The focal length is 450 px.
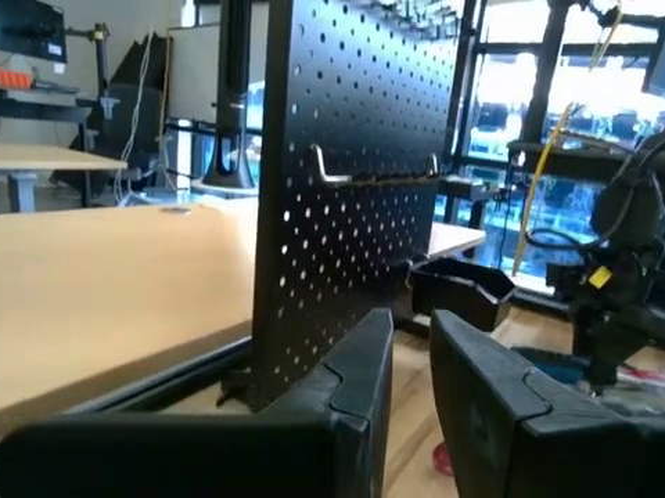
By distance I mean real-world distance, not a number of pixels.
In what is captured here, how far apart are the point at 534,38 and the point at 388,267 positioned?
11.114ft

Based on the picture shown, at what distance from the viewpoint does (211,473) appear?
36 millimetres

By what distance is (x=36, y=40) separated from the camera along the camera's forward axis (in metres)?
2.90

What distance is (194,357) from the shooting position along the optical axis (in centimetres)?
51.7

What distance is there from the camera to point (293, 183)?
0.35 meters

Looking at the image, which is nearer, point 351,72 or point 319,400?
point 319,400

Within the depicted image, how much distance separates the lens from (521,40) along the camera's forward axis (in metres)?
3.21

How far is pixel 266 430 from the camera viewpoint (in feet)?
0.12

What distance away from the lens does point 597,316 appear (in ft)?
1.51

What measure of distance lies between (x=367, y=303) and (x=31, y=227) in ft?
2.48

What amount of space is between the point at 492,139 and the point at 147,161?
2.70m

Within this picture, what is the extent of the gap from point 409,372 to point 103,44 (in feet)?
10.29

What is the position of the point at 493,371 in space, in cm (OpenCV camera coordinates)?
(2.6, 2.0, 7.0)

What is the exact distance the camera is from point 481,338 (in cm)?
8.4

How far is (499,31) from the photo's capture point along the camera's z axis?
10.739ft

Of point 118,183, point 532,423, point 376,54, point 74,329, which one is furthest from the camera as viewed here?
point 118,183

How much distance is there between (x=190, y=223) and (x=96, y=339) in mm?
587

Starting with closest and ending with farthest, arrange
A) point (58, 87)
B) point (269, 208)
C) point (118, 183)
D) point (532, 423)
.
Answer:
point (532, 423), point (269, 208), point (58, 87), point (118, 183)

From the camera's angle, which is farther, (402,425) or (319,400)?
(402,425)

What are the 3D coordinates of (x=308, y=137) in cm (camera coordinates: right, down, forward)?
(-1.8, -8.6, 34.9)

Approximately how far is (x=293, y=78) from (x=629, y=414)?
43.4 centimetres

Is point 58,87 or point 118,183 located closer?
point 58,87

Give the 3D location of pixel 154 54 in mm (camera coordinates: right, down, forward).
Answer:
(-1403, -1543, 3646)
